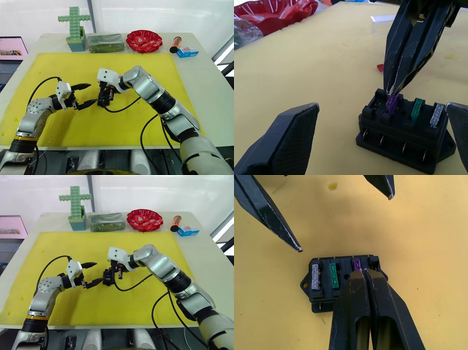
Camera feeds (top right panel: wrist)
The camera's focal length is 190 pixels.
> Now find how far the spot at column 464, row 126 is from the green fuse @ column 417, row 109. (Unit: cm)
roughly 5.5cm
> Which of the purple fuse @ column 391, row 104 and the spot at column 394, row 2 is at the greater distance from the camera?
I think the spot at column 394, row 2.
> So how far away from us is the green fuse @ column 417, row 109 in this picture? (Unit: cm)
About 13.6cm from the camera.
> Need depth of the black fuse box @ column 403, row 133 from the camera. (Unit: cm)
The depth is 13.2cm.
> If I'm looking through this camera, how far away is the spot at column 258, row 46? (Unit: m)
It's 0.373m away.
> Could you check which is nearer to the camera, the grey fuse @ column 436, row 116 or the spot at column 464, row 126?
The spot at column 464, row 126, I think.
